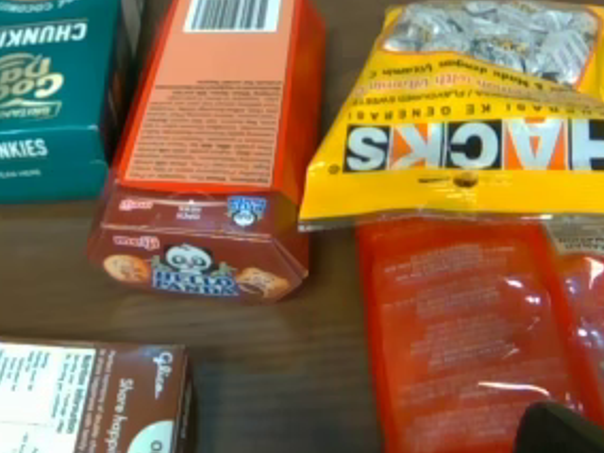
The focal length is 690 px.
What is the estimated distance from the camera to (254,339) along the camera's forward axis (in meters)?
0.249

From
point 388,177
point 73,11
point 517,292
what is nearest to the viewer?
point 517,292

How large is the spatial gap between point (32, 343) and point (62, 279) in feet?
0.157

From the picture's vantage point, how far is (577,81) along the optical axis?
286 mm

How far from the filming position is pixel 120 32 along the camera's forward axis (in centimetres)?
29.9

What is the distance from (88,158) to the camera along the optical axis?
0.859 feet

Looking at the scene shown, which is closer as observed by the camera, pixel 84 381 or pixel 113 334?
pixel 84 381

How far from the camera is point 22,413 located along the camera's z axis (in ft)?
0.666

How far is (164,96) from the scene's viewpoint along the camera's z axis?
0.867 ft

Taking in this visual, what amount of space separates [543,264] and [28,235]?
19.2cm

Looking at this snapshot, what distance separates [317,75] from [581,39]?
0.105 metres

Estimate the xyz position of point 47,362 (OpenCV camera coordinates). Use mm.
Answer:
(-82, 44, 214)

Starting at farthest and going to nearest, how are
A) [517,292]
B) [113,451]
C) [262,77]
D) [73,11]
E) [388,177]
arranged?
[73,11]
[262,77]
[388,177]
[517,292]
[113,451]

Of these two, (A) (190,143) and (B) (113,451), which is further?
(A) (190,143)

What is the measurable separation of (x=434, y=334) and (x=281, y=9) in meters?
0.152

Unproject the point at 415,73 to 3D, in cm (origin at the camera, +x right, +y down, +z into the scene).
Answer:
(4.1, -5.8, 27.1)

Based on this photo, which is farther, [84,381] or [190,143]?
[190,143]

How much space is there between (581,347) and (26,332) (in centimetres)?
18.3

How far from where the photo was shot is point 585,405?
0.655ft

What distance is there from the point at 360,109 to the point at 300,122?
22mm

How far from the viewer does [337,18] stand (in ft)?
1.188

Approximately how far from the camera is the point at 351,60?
1.116 ft

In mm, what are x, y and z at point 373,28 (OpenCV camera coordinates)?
(34, -99, 356)
